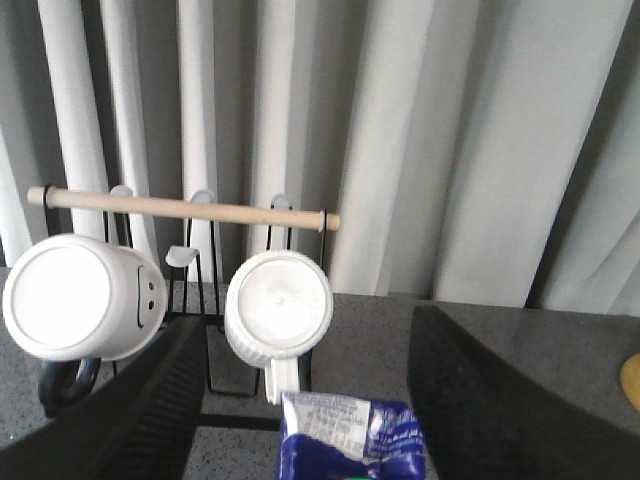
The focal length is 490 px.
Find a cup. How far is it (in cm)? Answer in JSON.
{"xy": [278, 309], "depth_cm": 33.5}
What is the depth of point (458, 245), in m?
0.59
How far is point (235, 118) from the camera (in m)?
0.52
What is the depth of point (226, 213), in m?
0.39
